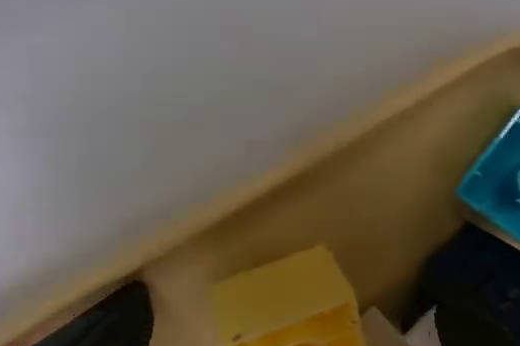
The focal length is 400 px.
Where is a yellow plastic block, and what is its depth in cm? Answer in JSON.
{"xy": [286, 315], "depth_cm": 8.8}
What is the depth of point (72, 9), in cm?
7.4
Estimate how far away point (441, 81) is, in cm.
9.5
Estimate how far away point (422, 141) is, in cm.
10.7
